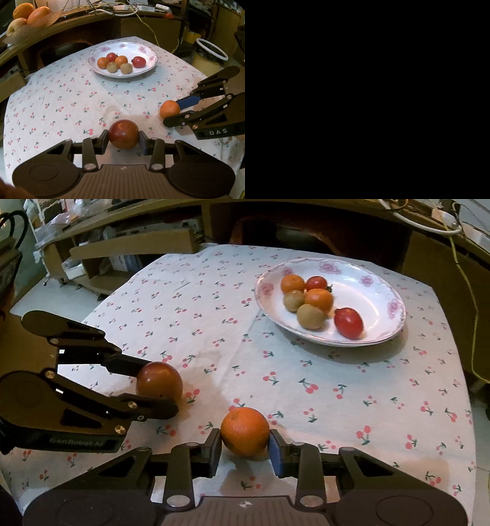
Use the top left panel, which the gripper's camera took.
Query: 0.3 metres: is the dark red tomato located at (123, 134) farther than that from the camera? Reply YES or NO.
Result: NO
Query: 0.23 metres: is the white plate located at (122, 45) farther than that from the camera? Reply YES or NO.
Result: YES
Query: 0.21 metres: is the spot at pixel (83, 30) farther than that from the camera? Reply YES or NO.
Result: YES
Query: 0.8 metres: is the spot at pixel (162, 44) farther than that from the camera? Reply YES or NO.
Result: NO
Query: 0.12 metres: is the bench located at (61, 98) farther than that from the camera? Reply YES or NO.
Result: YES
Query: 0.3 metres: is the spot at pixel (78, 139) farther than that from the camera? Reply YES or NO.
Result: NO
